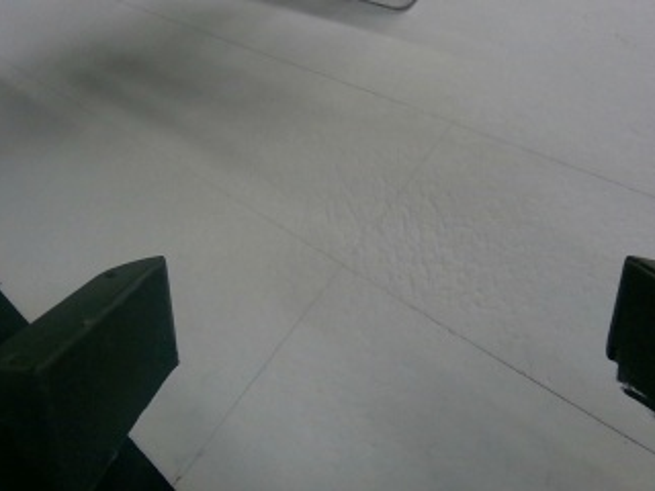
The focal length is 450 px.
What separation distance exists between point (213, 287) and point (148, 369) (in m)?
0.13

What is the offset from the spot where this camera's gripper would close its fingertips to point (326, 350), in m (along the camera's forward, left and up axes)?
(0.069, 0.015, -0.036)

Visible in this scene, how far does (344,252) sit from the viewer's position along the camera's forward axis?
0.20 metres

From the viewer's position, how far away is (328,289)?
0.19 m

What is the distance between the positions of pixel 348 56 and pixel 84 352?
0.24 m

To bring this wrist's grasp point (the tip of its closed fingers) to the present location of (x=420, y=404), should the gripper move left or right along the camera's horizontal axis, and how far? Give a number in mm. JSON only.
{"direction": "right", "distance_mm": 20}

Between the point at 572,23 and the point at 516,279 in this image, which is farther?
the point at 572,23

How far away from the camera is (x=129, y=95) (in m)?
0.30

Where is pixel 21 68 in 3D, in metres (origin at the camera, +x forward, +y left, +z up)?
(0.348, 0.233, 0.135)

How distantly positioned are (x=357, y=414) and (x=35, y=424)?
12.5 centimetres

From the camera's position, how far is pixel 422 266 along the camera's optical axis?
0.19 m

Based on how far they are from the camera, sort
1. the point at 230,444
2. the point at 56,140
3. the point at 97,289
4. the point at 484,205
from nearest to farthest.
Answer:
the point at 97,289 < the point at 230,444 < the point at 484,205 < the point at 56,140

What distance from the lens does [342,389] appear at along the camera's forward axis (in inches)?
6.76

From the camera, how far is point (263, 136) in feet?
0.81

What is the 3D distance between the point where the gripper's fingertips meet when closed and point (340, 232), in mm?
95

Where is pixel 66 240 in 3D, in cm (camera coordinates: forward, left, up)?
(24.9, 14.2, 0.3)

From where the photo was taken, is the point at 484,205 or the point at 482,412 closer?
the point at 482,412

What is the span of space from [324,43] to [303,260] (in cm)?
14.9

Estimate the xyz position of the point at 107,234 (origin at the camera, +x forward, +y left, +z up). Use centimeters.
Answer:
(24.3, 11.7, 0.6)

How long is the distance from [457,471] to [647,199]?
0.435ft

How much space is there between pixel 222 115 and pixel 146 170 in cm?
5.4

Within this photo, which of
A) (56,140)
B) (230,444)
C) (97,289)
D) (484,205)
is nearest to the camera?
(97,289)

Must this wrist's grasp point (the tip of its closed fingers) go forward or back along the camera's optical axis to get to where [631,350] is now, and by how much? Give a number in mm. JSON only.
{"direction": "back", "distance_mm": 29}

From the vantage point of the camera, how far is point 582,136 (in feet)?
0.65

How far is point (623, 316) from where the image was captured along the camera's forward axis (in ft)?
0.28

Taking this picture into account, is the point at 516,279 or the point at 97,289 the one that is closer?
the point at 97,289

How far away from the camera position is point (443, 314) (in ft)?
0.58
